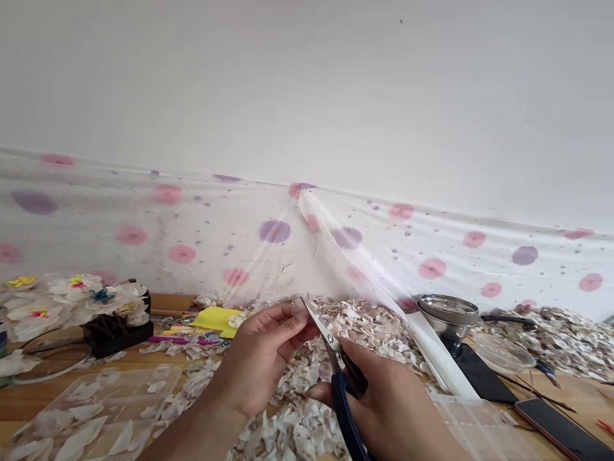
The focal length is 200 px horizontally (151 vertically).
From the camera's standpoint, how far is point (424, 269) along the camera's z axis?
0.646 metres

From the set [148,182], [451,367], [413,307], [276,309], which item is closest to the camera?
[276,309]

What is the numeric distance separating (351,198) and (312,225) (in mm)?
161

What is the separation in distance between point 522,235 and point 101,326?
46.29 inches

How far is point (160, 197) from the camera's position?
589 mm

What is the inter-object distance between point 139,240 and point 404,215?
2.635 feet

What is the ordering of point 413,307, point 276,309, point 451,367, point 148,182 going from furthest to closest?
point 413,307 > point 148,182 > point 451,367 > point 276,309

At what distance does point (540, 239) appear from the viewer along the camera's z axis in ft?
2.077

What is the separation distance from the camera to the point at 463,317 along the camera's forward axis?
530mm

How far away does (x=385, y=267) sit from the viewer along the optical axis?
2.094ft

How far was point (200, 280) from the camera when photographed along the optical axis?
65.0cm

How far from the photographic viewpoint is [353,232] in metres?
0.605

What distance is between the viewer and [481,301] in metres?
0.680

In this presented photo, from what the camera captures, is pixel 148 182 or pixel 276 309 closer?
pixel 276 309

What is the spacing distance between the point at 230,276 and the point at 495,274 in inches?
35.33

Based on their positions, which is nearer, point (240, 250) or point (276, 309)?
point (276, 309)

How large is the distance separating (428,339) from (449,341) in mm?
121

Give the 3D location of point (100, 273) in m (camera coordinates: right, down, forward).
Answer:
(-0.633, 0.175, 0.660)

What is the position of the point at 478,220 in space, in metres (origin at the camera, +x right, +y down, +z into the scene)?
(0.548, -0.044, 0.606)

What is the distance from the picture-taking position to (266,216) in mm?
597

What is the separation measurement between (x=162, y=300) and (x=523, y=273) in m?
1.211

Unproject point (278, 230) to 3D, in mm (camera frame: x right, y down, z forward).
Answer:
(-84, 0, 604)

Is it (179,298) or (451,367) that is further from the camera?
(179,298)
